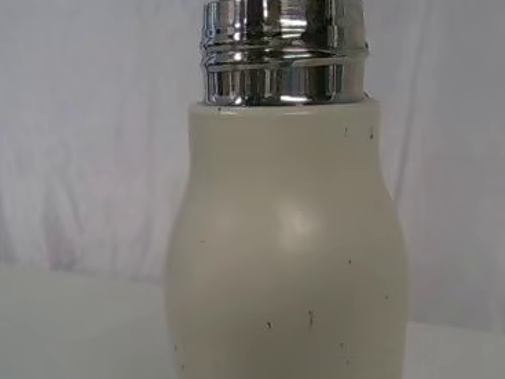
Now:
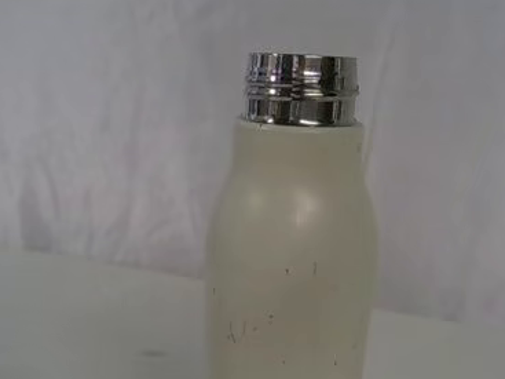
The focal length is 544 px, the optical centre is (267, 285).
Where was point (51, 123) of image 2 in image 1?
[67, 133]
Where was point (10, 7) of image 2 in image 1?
[17, 14]
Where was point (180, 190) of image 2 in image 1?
hidden
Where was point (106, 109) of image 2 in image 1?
[120, 114]
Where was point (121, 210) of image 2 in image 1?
[143, 221]
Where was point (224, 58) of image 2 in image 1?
hidden
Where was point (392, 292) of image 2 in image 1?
[444, 301]
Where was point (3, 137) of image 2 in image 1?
[21, 151]
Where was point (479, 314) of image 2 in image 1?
out of view
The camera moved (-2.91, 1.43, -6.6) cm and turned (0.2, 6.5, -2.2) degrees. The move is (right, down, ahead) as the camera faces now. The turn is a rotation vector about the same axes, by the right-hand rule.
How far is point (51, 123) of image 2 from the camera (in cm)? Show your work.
Same point in image 1: (67, 133)
Lens distortion: small
Without the rotation = (67, 133) rotated by (-0.2, -6.5, 2.2) degrees = (0, 118)
Disparity in x = 0 - 51 = -51 px
Pixels from centre = 0 - 267 = -267 px
Depth = (focal length × move right - pixels from centre × move ahead) / disparity = (544 × (-2.91) - (-267) × (-6.6)) / (-51) = (-1583.04 - 1762.2) / (-51) = -3345.24 / (-51) = 65.6 cm
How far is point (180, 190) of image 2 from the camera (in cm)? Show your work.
Same point in image 1: hidden, so can't triangulate
Depth ≈ 64.0 cm
